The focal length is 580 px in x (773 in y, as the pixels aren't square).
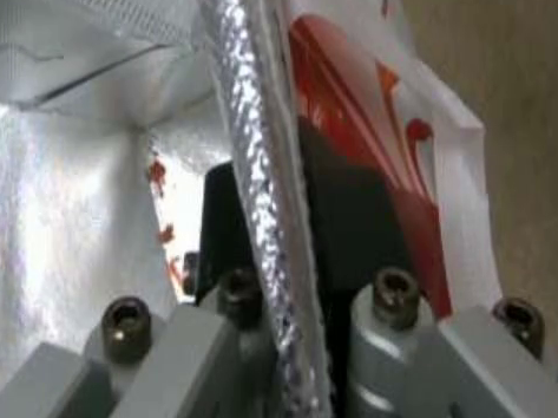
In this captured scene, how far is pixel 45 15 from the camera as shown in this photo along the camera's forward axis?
0.19m

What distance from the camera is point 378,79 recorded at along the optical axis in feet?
0.52

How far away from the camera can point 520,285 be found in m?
0.66

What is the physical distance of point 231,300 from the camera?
3.87 inches

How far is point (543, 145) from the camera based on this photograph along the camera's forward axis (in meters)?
0.72

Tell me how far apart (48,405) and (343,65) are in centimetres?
9.5

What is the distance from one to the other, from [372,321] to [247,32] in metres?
0.04

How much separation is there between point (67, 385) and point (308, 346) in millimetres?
38

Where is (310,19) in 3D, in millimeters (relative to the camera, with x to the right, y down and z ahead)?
(7, -33, 133)

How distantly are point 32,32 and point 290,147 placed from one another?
144mm

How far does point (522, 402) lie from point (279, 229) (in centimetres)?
3.9

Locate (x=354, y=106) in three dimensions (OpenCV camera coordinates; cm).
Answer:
(1.9, -2.0, 14.9)

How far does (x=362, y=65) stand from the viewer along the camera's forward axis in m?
0.15

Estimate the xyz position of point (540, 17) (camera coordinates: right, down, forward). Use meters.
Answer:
(0.356, -0.198, 0.795)

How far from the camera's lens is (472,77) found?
0.77m

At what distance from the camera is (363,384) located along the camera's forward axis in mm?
97

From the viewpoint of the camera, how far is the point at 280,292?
9.5 cm

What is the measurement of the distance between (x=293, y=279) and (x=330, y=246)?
0.01 metres
